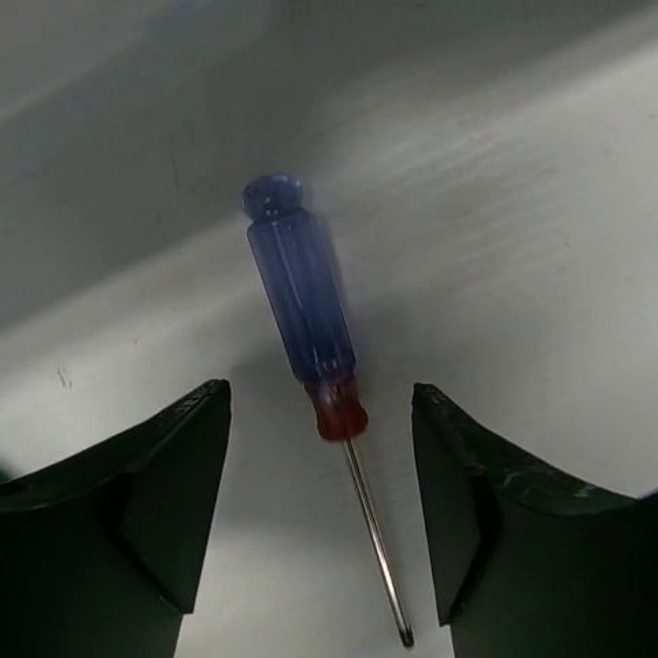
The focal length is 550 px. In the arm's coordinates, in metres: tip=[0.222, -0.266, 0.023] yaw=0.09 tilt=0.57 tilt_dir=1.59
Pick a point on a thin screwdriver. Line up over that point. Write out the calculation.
Thin screwdriver: at (285, 236)
Where the gripper would land: (329, 387)
Offset right in the picture ≈ -0.011 m
Offset up in the picture ≈ 0.042 m
Picture right, in the arm's axes = (cos(yaw), sin(yaw)) = (cos(0.09), sin(0.09)) = (0.996, 0.090)
Picture up, in the arm's axes = (-sin(yaw), cos(yaw)) = (-0.090, 0.996)
Move = offset right × picture right + offset up × picture up = -0.011 × (0.996, 0.090) + 0.042 × (-0.090, 0.996) = (-0.015, 0.041) m
Target = tip + move = (0.222, -0.266) + (-0.015, 0.041) = (0.207, -0.225) m
Distance to move = √((-0.015)² + 0.041²) = 0.044 m
Already lined up (within 0.02 m)? 0.044 ≥ 0.02, so no
